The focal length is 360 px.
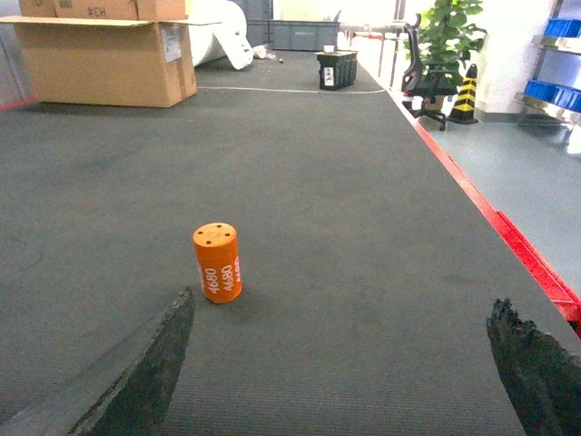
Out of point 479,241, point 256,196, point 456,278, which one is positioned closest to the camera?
point 456,278

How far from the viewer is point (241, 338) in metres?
0.370

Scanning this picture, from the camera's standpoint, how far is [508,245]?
0.529 metres

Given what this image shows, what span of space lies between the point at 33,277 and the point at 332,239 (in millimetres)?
388

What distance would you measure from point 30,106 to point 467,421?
4.699 feet

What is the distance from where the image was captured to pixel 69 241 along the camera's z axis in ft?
1.688

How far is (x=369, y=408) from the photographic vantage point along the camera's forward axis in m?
0.313

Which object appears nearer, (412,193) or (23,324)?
(23,324)

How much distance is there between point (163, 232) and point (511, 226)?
0.543 meters

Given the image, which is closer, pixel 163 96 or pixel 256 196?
pixel 256 196

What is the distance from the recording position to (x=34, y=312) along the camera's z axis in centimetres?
39.5

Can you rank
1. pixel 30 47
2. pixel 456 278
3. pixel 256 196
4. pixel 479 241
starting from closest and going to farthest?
1. pixel 456 278
2. pixel 479 241
3. pixel 256 196
4. pixel 30 47

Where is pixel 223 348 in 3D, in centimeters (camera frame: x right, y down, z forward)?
(-7.2, 12.0, 35.9)

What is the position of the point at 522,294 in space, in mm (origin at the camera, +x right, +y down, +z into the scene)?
(270, 82, 437)

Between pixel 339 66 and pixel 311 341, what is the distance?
1345mm

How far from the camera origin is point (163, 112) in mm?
1141

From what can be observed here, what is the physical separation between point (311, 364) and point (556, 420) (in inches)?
11.38

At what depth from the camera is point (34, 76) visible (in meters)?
1.164

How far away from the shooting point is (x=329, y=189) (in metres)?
0.687

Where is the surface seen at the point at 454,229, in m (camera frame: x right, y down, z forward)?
(0.245, 0.004, 0.570)

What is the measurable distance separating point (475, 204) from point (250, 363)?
1.640 ft

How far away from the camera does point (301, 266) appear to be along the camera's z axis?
0.474 metres

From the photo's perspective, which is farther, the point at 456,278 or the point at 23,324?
the point at 456,278
